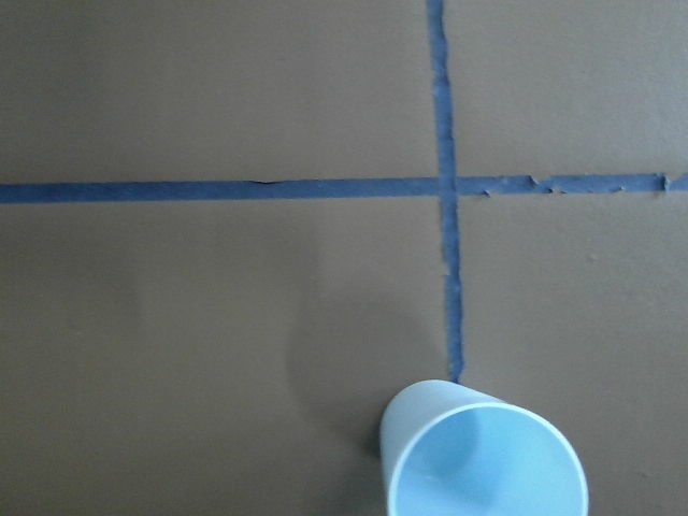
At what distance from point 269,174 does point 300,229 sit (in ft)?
0.11

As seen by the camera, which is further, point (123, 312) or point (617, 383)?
point (617, 383)

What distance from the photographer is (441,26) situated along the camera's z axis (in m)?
0.27

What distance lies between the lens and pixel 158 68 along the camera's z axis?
0.26m

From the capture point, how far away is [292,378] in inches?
10.49

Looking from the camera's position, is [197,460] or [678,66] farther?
[678,66]

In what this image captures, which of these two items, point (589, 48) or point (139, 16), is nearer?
point (139, 16)

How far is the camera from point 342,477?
10.59 inches

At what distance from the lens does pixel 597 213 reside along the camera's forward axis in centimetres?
28.1

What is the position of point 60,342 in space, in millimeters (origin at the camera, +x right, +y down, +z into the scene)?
(-146, 42, 256)

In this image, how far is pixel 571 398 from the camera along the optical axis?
0.28 m

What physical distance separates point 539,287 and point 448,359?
6.5cm

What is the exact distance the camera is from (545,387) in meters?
0.28

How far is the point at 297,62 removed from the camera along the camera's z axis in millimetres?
265

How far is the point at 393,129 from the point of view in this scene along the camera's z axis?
0.886 ft

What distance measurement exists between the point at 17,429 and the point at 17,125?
0.16 m

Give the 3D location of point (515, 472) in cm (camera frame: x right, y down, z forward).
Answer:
(8.9, 11.0, 26.1)

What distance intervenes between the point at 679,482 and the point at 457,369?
0.488ft

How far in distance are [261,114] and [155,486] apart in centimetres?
20.3

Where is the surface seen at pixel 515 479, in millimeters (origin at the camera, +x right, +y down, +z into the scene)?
(89, 114, 259)

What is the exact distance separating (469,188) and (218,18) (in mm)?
160
